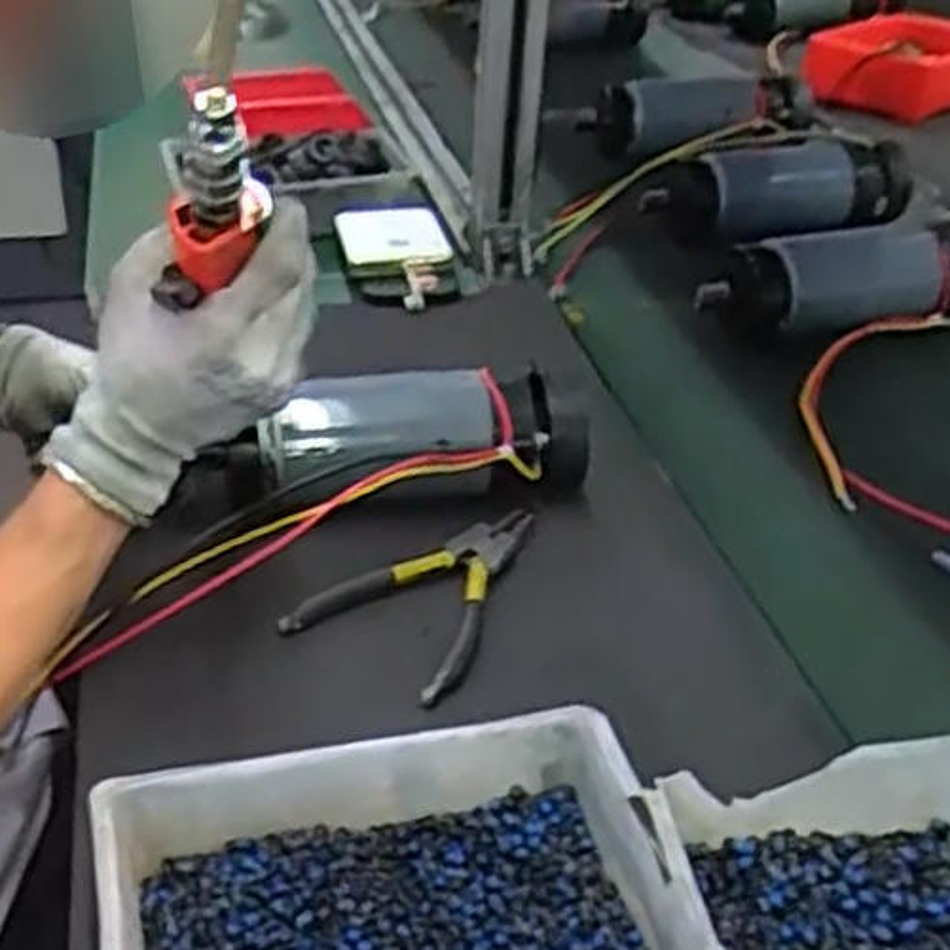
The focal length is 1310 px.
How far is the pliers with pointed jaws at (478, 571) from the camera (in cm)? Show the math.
Opposite edges: (278, 632), (533, 521)
Physical size ≈ 14.5 cm
Size in pixels = √((533 − 278)² + (632 − 521)²) = 278 px
Depth = focal length × physical size / size in pixels = 1310 × 14.5 / 278 = 68.3 cm
